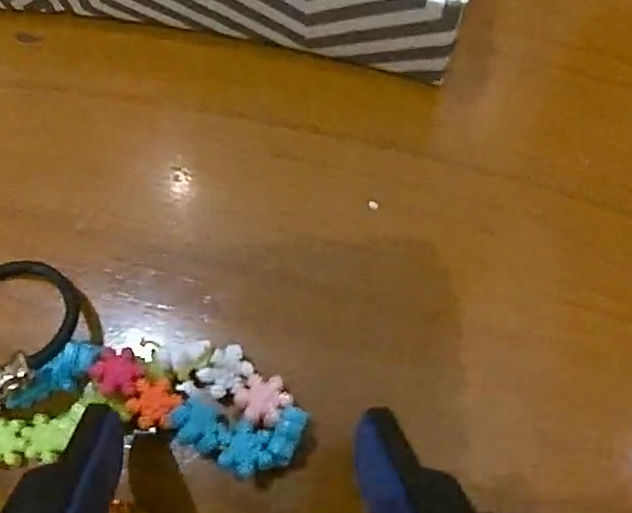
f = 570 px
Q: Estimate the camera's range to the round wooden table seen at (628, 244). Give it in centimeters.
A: Somewhere near 15.2 centimeters.
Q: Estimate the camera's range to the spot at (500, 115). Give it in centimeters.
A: Somewhere near 16.8 centimeters.
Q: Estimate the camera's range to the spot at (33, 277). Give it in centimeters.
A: Somewhere near 14.5 centimeters.
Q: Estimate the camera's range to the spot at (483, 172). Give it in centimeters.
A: Somewhere near 16.0 centimeters.
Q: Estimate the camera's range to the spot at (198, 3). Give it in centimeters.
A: Somewhere near 16.2 centimeters.
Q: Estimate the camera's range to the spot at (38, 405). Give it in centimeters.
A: Somewhere near 12.9 centimeters.
